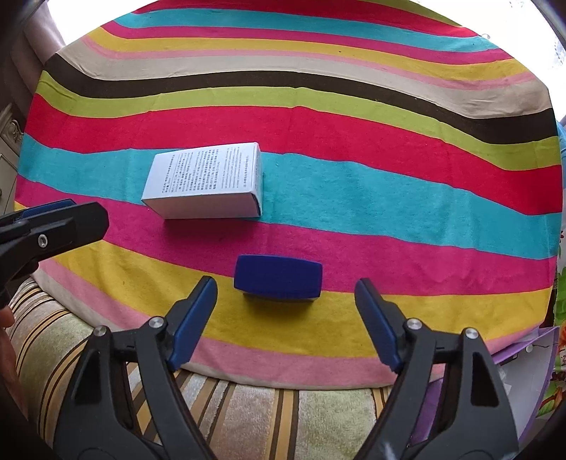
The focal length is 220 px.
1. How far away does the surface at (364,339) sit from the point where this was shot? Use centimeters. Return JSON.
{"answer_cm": 12}
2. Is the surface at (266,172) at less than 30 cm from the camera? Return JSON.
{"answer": true}
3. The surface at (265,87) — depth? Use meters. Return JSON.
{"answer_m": 0.23}
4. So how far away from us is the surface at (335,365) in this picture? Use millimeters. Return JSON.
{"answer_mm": 118}
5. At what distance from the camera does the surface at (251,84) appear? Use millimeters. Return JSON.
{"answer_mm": 232}
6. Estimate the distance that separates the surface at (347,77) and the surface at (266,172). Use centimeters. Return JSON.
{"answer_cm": 19}
